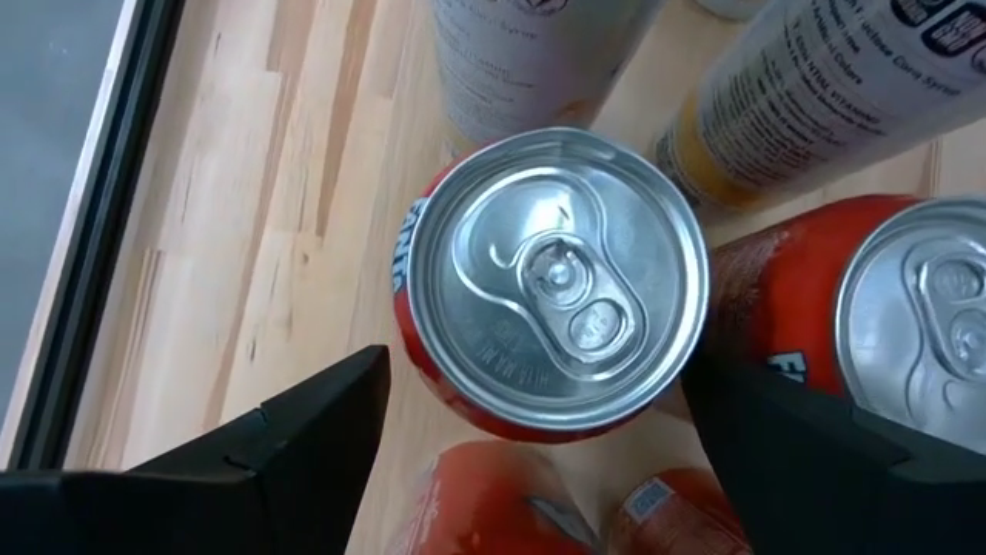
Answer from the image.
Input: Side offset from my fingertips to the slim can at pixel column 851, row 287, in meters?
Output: right: 0.057
